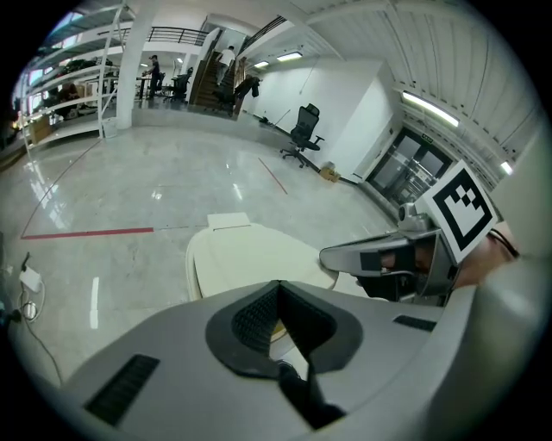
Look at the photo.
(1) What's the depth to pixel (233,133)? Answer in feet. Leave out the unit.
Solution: 7.1
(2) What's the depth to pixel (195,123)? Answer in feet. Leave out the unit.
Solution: 5.7
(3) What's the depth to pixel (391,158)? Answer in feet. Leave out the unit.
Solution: 9.9
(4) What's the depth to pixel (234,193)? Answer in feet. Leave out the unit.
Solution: 3.3
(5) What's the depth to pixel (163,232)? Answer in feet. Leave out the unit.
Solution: 1.8
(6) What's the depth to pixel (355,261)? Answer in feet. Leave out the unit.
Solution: 0.4
